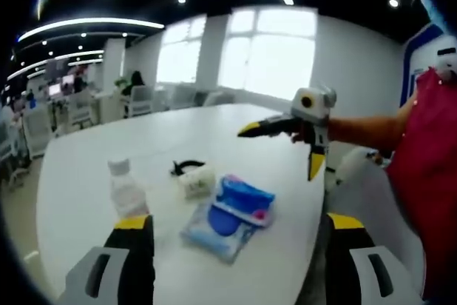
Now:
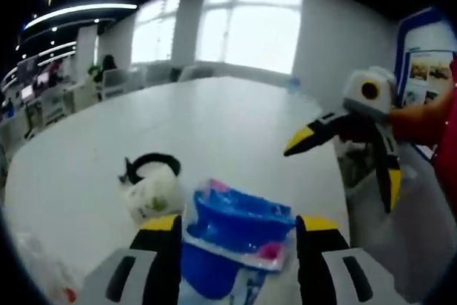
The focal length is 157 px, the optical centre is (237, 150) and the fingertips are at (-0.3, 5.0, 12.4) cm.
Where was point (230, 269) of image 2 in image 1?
[236, 221]
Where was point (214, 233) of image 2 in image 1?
[230, 200]
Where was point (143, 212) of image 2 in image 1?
[192, 187]
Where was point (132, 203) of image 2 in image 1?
[186, 181]
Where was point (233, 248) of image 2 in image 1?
[239, 210]
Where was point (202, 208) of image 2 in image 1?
[225, 186]
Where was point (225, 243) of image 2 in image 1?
[235, 207]
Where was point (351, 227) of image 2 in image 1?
[323, 207]
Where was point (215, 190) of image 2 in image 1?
[232, 180]
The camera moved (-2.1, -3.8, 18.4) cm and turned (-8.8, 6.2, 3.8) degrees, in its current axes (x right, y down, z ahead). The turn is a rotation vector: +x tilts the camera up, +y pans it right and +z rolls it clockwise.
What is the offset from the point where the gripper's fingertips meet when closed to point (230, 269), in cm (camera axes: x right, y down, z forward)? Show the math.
In image 1: (236, 221)
Lens distortion: too large to triangulate
Estimated depth: about 14.9 cm
Right of the camera: about -0.9 cm
Down from the camera: about 14.3 cm
From the fingertips = (right, down, depth) - fingertips = (-0.9, 14.3, 14.9) - (-0.3, 5.0, 12.4) = (-0.6, 9.3, 2.5) cm
Is that point where the fingertips would close? no
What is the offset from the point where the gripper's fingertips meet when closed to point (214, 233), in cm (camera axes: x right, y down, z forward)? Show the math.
In image 1: (230, 200)
Lens distortion: too large to triangulate
Estimated depth: about 17.4 cm
Right of the camera: about -3.0 cm
Down from the camera: about 10.3 cm
From the fingertips = (right, down, depth) - fingertips = (-3.0, 10.3, 17.4) - (-0.3, 5.0, 12.4) = (-2.7, 5.3, 5.0) cm
Is that point where the fingertips would close? no
